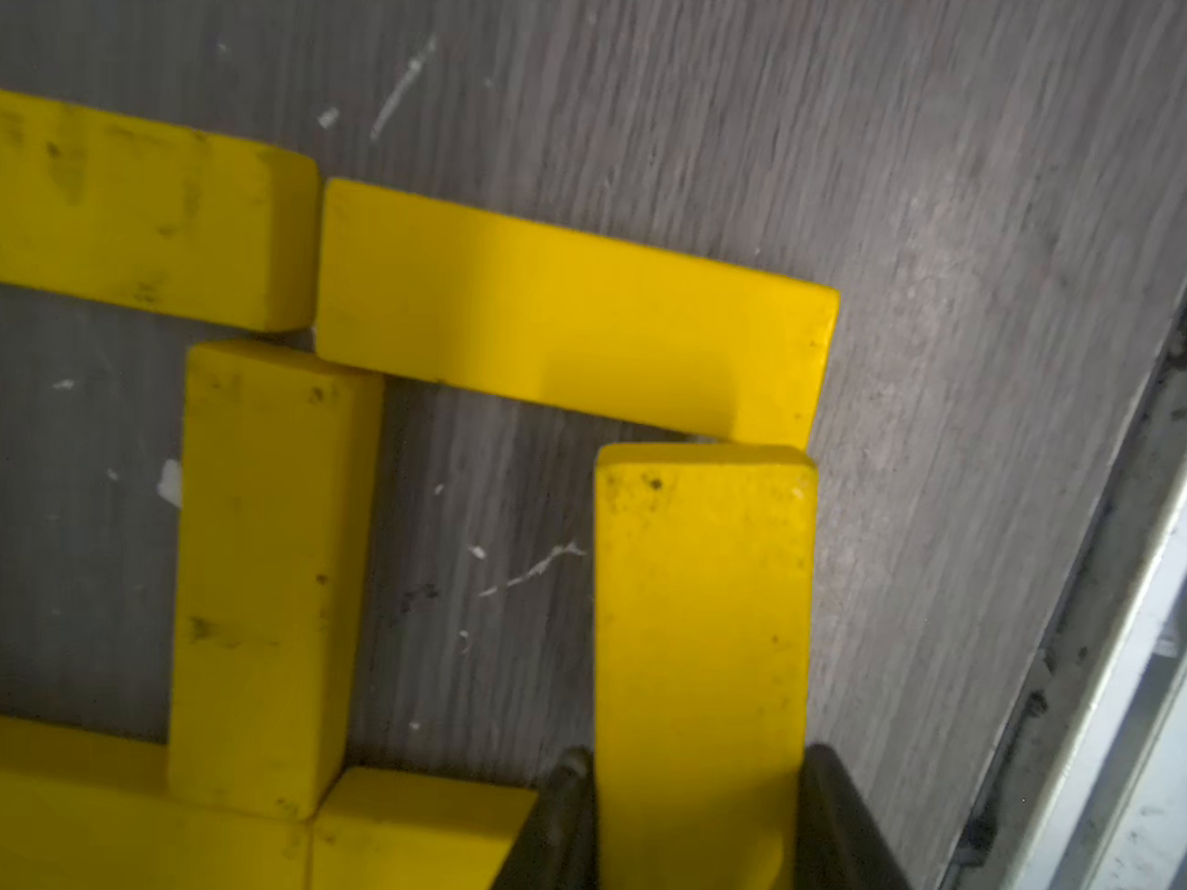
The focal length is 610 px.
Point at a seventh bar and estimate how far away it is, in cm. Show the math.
Pixel: (699, 595)
Opposite edges: (596, 723), (805, 724)
Size in pixels = sqrt((805 - 596)^2 + (724 - 723)^2) = 209 px
Actual size ≈ 2.6 cm
Depth = focal length * actual size / size in pixels = 610 * 2.6 / 209 = 7.6 cm
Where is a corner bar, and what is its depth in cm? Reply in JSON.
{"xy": [411, 860], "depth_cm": 12.9}
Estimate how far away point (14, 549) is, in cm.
12.8
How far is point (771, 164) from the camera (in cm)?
11.7
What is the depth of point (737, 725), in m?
0.077
